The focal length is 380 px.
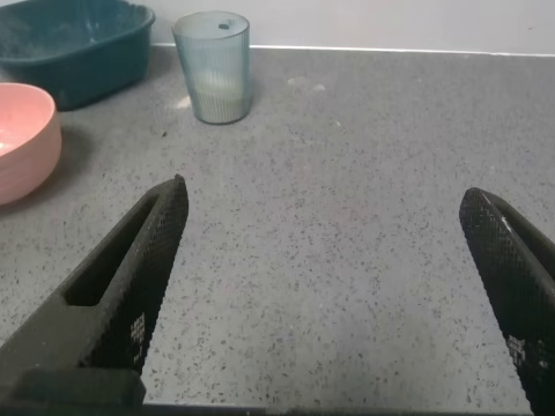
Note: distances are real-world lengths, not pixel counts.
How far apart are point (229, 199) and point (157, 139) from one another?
5.69 inches

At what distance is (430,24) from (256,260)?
0.52 metres

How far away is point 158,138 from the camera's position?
462 mm

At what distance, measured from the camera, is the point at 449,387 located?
24.3 cm

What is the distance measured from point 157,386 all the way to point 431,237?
0.26m

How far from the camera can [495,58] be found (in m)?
0.62

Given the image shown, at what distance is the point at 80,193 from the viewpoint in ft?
1.28

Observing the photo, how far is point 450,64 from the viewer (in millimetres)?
610

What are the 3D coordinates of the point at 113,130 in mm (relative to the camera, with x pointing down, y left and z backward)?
(-97, 203, -476)

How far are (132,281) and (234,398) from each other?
0.632 ft

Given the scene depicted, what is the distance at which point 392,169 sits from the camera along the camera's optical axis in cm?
41.1

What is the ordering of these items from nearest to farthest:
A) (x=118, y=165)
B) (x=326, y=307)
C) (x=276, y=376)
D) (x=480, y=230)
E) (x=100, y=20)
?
(x=480, y=230), (x=276, y=376), (x=326, y=307), (x=118, y=165), (x=100, y=20)

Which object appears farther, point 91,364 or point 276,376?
point 276,376

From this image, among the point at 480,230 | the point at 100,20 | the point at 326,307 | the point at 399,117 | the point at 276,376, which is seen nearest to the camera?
the point at 480,230

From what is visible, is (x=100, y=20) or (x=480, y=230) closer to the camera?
(x=480, y=230)

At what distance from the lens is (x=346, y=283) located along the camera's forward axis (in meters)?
0.31

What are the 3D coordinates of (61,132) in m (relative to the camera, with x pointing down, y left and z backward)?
(-0.094, 0.267, -0.475)

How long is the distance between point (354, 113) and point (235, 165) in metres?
0.18

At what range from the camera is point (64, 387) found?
61 mm

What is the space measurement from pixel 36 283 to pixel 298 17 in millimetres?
532

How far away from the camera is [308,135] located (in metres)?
0.46

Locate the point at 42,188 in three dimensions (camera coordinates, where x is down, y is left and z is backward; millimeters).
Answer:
(-20, 245, -398)

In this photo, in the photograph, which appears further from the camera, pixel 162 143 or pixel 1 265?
pixel 162 143
